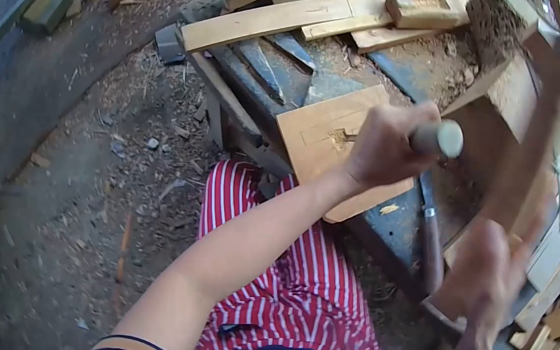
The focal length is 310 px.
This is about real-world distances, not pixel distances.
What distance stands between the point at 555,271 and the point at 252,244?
53.4cm

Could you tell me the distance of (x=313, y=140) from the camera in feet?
1.506

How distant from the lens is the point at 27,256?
3.487ft

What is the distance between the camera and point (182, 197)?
1.123 meters

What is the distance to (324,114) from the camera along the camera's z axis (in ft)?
1.517

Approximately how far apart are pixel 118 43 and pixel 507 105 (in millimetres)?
1481

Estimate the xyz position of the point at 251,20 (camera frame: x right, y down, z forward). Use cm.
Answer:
(-5.3, -27.4, 49.3)

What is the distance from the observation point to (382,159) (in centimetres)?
28.0

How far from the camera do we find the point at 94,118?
1164 mm

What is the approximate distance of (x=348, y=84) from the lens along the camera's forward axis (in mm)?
485

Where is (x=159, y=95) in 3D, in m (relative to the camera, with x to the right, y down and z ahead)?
(-0.509, -0.332, 1.187)

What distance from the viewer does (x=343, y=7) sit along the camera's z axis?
0.510 metres

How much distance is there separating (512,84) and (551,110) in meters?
0.233

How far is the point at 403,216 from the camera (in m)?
0.472

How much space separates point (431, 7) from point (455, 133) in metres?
0.428

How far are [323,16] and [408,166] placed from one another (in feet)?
1.234

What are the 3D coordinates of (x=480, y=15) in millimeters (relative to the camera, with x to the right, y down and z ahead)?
(407, -324, 458)
